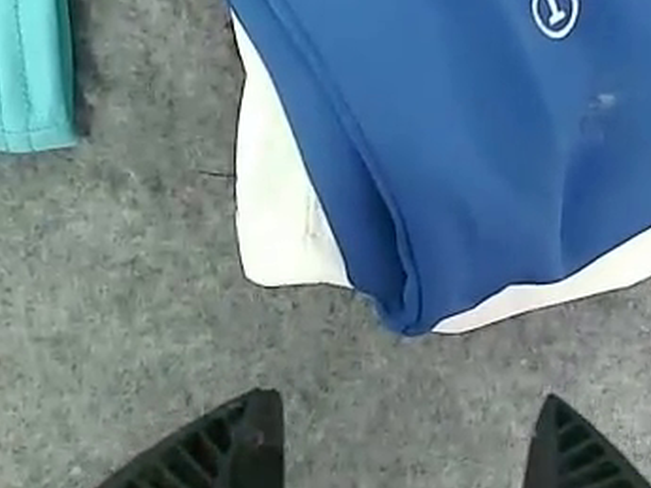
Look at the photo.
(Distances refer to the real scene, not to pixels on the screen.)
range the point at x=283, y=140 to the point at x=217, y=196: 5.5 cm
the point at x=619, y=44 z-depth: 19.0 cm
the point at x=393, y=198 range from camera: 15.8 cm
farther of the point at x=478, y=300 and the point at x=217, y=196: the point at x=217, y=196
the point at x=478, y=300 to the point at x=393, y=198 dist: 3.5 cm
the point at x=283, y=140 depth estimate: 19.8 cm
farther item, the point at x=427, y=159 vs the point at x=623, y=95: the point at x=623, y=95
